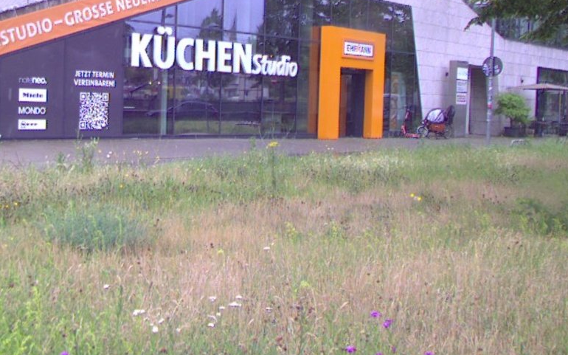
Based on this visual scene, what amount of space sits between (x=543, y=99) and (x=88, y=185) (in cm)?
4102

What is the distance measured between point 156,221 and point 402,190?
184 inches

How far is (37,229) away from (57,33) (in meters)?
13.8

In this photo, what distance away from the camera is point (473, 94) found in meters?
41.9

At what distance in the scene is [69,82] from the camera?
19.1m

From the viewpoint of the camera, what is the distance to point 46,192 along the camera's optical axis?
779 cm

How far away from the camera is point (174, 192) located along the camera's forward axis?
8884 millimetres

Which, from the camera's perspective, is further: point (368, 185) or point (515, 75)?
point (515, 75)

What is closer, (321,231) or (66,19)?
(321,231)

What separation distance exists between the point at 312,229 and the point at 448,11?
29906 millimetres

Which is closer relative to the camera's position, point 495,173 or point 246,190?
point 246,190

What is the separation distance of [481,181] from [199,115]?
23359 millimetres

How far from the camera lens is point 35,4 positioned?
1798cm

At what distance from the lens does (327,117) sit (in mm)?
27667

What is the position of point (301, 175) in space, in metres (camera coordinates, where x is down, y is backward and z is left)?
(-0.04, -11.64, -0.23)

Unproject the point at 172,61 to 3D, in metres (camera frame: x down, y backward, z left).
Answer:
(-3.32, -21.68, 3.28)

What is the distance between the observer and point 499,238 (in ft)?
23.6

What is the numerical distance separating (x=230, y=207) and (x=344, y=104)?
2293cm

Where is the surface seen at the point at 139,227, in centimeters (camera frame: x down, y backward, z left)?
(43, -636, 126)

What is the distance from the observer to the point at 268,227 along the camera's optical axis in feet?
24.4

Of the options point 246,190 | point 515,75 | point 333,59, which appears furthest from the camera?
point 515,75

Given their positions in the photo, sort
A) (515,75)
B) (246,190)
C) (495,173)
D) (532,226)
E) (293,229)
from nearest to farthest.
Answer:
(293,229), (532,226), (246,190), (495,173), (515,75)

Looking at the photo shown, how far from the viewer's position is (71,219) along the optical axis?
6171mm
